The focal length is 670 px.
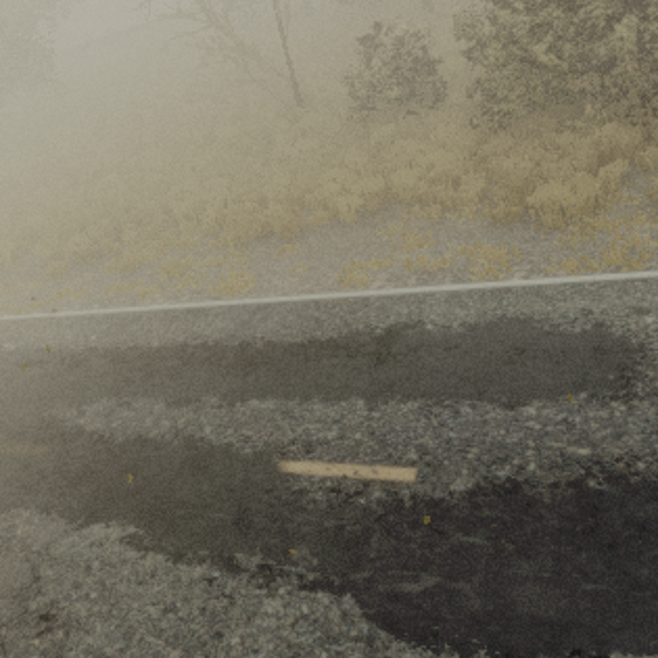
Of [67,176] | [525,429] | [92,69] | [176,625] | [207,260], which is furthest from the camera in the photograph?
[92,69]

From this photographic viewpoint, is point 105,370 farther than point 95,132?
No

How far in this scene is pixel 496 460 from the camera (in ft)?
23.2

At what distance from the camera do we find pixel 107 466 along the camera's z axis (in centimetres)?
813

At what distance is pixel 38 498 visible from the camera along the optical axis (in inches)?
312

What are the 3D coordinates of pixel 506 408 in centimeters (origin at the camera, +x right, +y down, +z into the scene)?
(180, 84, 765)

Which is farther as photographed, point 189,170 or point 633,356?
point 189,170

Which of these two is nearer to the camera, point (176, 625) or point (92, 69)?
point (176, 625)

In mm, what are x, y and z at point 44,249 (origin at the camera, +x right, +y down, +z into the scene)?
(-6701, -1880, 14761)

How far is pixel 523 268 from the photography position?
1020 cm

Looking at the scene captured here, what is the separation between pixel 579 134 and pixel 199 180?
8427 millimetres

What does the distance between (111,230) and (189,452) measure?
839 cm

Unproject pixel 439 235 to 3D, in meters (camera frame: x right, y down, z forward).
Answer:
(1.72, -1.56, 11.58)

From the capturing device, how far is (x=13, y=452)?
8764 millimetres

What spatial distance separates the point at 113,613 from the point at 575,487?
453cm

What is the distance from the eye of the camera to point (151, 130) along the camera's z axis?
2122 centimetres

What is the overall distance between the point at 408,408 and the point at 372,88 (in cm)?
1059

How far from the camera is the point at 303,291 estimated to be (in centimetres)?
1103

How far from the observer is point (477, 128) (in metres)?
14.2

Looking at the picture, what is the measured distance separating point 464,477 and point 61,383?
6281 mm

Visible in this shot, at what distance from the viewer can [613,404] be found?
741 centimetres

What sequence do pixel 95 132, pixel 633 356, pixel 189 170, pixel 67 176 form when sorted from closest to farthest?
1. pixel 633 356
2. pixel 189 170
3. pixel 67 176
4. pixel 95 132

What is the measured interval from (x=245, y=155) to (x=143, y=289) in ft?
21.1
